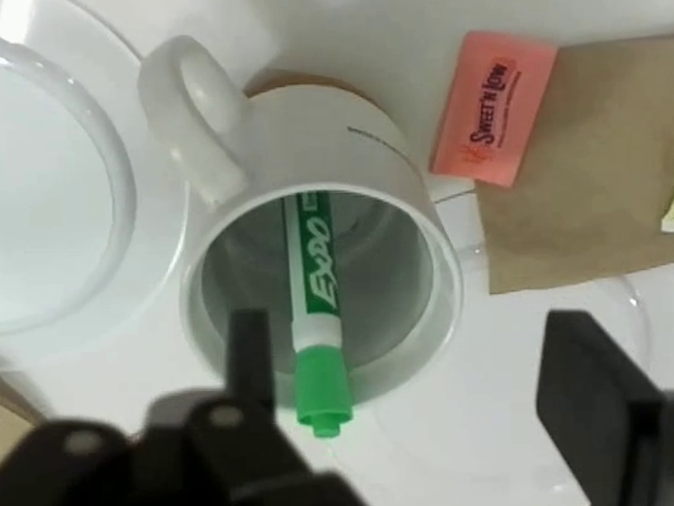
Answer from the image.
[request] Looking at the pink packet, how wide is it? Measure in mm. A rough figure will do. Digits only.
[reply] 37
[request] From the mug at 282,143, how far is the green marker at 309,227? Measure in mm. A rough figure will do. Digits only.
[reply] 44
[request] The pink packet, length end to end? Measure in mm. A rough figure will do. Digits only.
[reply] 59
[request] For this photo, is the mug or the pink packet closer to the camera?
[reply] mug
[request] what depth is the green marker at
Measure in mm. A rough figure will do. Digits only.
[reply] 328
